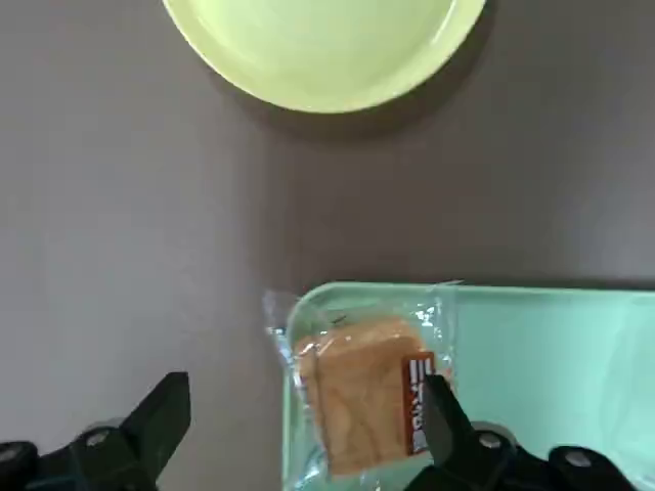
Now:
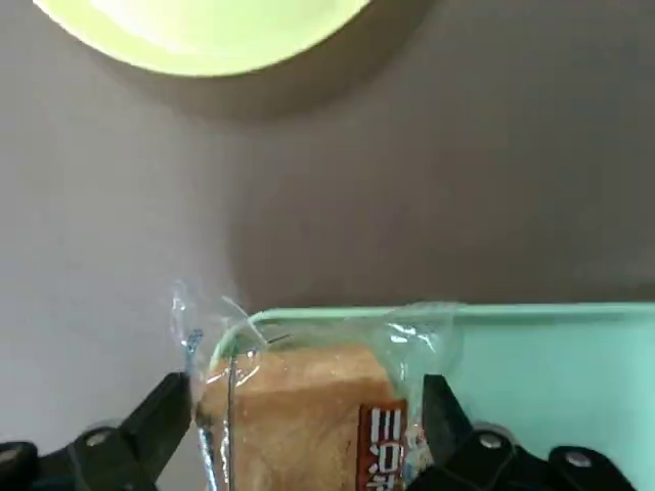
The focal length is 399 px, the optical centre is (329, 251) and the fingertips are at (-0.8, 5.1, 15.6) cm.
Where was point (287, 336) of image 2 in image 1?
[344, 316]
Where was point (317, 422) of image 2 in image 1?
[373, 372]
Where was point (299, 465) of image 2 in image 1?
[365, 402]
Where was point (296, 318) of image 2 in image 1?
[350, 293]
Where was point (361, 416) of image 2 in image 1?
[403, 365]
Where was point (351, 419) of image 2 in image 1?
[396, 368]
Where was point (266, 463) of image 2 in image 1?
[343, 403]
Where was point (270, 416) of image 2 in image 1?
[342, 371]
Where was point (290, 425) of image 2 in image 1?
[356, 375]
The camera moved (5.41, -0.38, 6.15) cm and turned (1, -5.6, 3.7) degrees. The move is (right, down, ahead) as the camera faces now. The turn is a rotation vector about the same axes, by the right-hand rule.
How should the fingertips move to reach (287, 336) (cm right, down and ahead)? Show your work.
Match in image 1: (344, 316)
Lens distortion: small
With the camera's turn undone = (344, 316) rotated by (-1, 5.6, -3.7) degrees = (388, 321)
Shift in x = 388 - 287 = 101 px
Pixels from centre = 388 - 329 = 59 px
Depth = (focal length * move right - pixels from centre * move ahead) / shift = (399 * 5.41 - 59 * 6.15) / 101 = (2158.59 - 362.85) / 101 = 1795.74 / 101 = 17.8 cm
Right of the camera = (x - centre x) * depth / focal length = (287 - 329) * 17.8 / 399 = -1.9 cm
Down from the camera = (y - centre y) * depth / focal length = (336 - 251) * 17.8 / 399 = 3.8 cm
Offset = (right, down, depth) - fingertips = (-1.9, 3.8, 17.8) - (-0.8, 5.1, 15.6) = (-1.1, -1.3, 2.2) cm
Between the fingers? no
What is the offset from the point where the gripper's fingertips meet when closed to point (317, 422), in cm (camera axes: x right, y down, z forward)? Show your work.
Match in image 1: (373, 372)
Lens distortion: small
With the camera's turn undone = (373, 372) rotated by (-1, 5.6, -3.7) degrees = (422, 377)
Shift in x = 422 - 317 = 105 px
Pixels from centre = 422 - 329 = 93 px
Depth = (focal length * move right - pixels from centre * move ahead) / shift = (399 * 5.41 - 93 * 6.15) / 105 = (2158.59 - 571.95) / 105 = 1586.64 / 105 = 15.1 cm
Right of the camera = (x - centre x) * depth / focal length = (317 - 329) * 15.1 / 399 = -0.5 cm
Down from the camera = (y - centre y) * depth / focal length = (422 - 251) * 15.1 / 399 = 6.5 cm
Offset = (right, down, depth) - fingertips = (-0.5, 6.5, 15.1) - (-0.8, 5.1, 15.6) = (0.3, 1.4, -0.5) cm
Between the fingers? maybe
